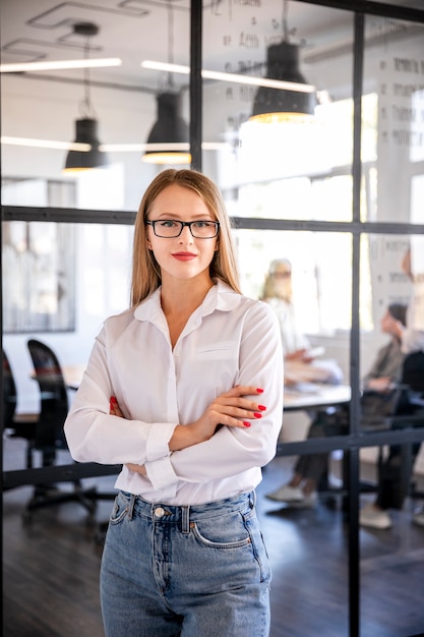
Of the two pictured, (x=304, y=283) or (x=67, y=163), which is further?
(x=67, y=163)

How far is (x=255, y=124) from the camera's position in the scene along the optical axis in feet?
9.63

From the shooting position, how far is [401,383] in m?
3.37

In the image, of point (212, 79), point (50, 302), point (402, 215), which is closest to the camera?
point (212, 79)

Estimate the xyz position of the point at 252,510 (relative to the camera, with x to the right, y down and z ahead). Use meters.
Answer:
(0.08, 0.39, 1.71)

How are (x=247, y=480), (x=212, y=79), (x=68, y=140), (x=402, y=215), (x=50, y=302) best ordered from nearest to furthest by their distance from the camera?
(x=247, y=480)
(x=212, y=79)
(x=402, y=215)
(x=50, y=302)
(x=68, y=140)

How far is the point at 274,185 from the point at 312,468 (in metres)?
1.17

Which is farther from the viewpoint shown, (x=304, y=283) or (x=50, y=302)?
(x=50, y=302)

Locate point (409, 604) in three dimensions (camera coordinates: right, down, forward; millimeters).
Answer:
(792, 1149, 3373)

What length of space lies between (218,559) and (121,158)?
4.87 metres

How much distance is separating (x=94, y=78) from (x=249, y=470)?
5.15 meters

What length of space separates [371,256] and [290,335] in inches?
17.4

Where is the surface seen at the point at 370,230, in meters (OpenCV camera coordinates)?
(0.59, -0.33, 3.15)

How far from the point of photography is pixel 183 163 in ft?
17.9

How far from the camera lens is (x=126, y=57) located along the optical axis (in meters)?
5.55

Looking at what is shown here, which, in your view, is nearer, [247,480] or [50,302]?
[247,480]

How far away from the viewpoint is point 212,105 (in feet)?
9.21

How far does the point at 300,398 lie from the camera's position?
3498mm

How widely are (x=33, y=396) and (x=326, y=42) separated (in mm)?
1975

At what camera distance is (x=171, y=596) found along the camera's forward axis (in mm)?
1641

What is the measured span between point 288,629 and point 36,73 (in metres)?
4.44

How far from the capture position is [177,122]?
17.7 feet

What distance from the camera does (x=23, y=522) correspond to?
456cm
